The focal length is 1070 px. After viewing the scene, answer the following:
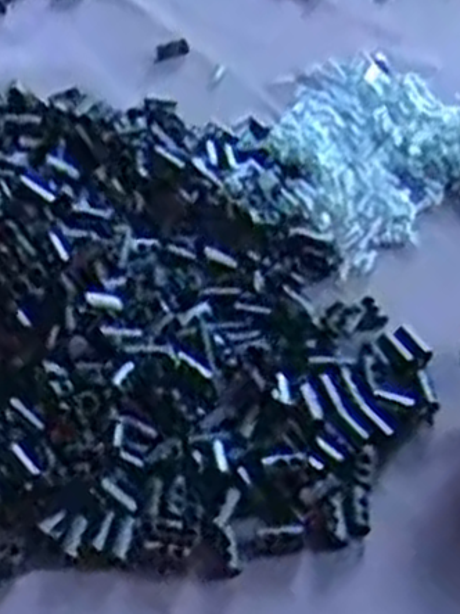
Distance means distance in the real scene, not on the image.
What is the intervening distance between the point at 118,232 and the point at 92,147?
63 mm

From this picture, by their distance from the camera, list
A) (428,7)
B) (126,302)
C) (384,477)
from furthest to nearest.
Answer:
(428,7) → (126,302) → (384,477)

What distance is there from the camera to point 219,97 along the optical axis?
0.604 metres

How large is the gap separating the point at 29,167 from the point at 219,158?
9.8 cm

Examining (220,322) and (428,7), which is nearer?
(220,322)

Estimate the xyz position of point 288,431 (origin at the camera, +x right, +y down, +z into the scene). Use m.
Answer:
(0.024, 0.050, 0.427)

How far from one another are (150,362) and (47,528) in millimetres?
88

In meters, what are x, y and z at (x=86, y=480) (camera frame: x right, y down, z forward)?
(-0.056, 0.067, 0.411)

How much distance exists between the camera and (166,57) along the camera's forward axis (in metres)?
0.638

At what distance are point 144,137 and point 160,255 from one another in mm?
81

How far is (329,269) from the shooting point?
1.634 feet

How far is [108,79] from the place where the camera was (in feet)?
2.058

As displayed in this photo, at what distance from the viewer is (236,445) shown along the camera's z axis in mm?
425

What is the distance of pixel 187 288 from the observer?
0.487 metres

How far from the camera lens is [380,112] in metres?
0.574

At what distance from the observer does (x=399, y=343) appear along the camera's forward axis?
1.538 feet

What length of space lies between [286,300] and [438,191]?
110mm

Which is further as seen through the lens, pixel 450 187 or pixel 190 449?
pixel 450 187

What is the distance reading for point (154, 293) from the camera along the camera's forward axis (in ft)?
1.577

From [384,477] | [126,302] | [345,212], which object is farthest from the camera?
[345,212]

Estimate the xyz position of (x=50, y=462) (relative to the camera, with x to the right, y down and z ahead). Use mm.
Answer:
(-71, 61, 415)

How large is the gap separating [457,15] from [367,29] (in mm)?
59

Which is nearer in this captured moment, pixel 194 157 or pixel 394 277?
pixel 394 277
